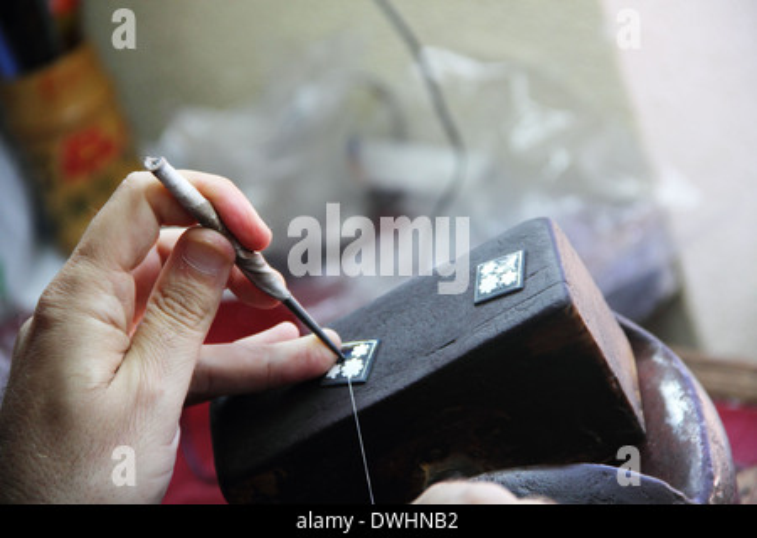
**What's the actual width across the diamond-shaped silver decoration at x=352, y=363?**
0.016 m

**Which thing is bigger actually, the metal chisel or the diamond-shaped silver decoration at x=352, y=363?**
The metal chisel

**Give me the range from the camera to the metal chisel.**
0.486 m

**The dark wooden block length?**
0.155 m

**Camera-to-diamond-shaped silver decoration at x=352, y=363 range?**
0.513 m

